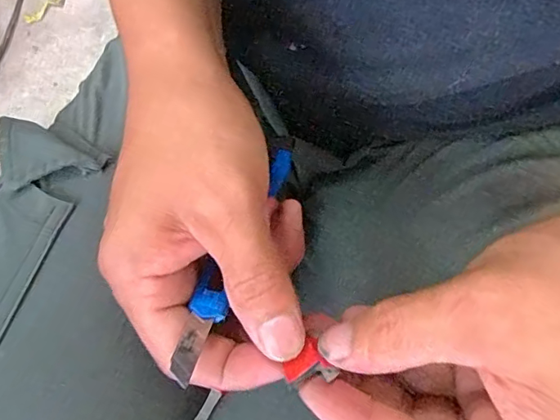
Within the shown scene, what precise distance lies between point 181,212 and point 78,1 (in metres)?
0.771

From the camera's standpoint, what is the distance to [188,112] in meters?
0.179

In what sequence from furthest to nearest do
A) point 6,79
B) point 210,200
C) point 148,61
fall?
1. point 6,79
2. point 148,61
3. point 210,200

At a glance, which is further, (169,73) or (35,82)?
(35,82)

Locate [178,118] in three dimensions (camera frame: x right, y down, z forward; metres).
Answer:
(-0.037, -0.033, 0.179)

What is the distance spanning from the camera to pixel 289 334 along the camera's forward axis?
0.182 meters

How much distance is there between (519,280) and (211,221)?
95 mm

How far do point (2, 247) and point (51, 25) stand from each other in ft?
2.263

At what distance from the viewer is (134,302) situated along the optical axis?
0.597 ft

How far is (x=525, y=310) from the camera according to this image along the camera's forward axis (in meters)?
0.149

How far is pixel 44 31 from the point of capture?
2.543 feet

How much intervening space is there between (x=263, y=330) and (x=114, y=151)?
0.388ft

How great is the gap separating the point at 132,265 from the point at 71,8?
765mm

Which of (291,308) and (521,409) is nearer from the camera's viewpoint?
(521,409)

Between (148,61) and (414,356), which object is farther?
(148,61)

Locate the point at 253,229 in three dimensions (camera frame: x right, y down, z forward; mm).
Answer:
(-10, 7, 175)

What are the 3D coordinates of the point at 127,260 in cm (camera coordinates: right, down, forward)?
(-5.4, 1.8, 17.7)

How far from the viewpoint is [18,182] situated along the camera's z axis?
9.04 inches

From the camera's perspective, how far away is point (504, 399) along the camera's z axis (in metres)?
0.158

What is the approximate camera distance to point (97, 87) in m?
0.276

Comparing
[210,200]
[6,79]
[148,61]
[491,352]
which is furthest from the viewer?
[6,79]

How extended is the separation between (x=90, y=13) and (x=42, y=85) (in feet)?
0.486

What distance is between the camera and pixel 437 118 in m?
0.287
